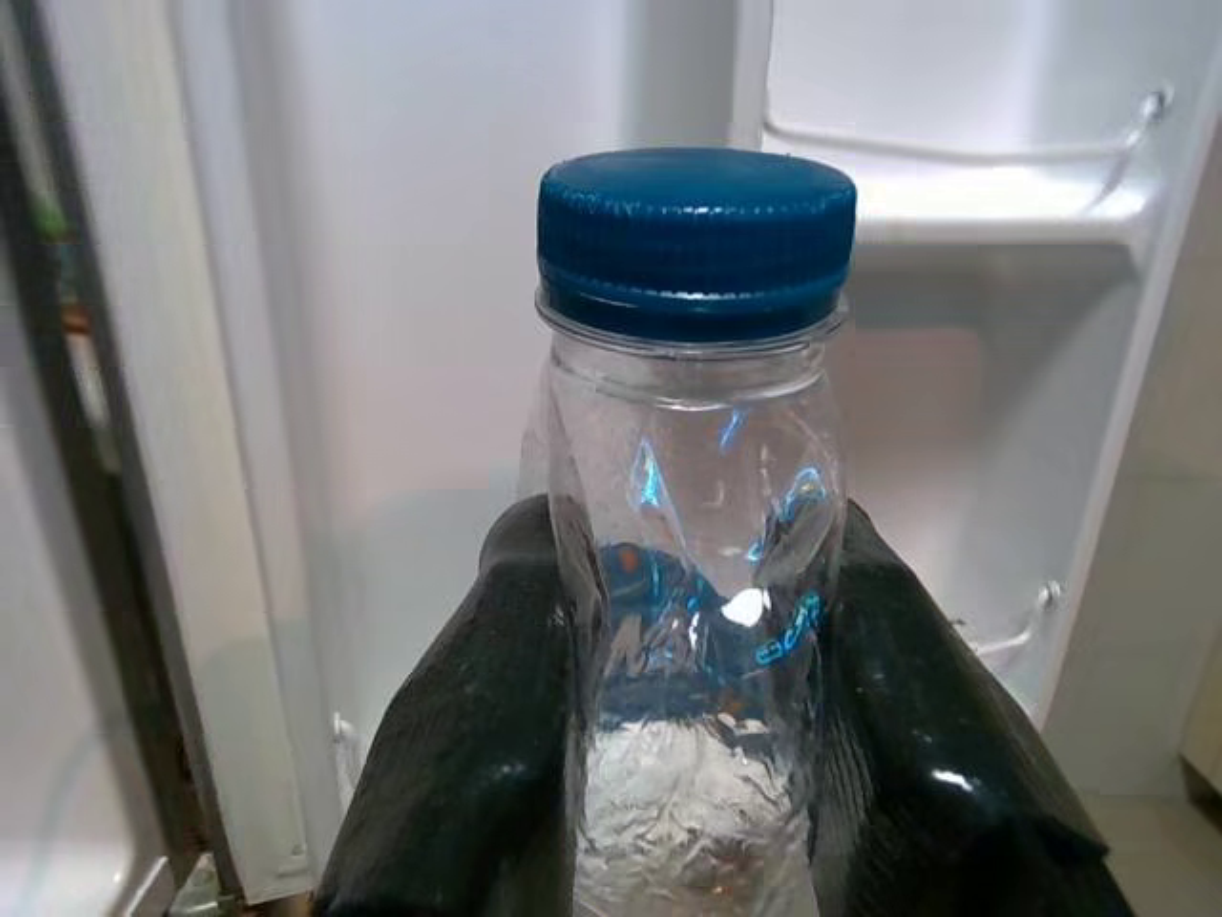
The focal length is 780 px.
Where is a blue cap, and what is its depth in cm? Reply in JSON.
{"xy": [697, 237], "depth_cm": 6.1}
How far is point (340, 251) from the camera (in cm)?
25.0
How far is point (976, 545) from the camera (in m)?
0.364
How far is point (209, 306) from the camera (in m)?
0.233
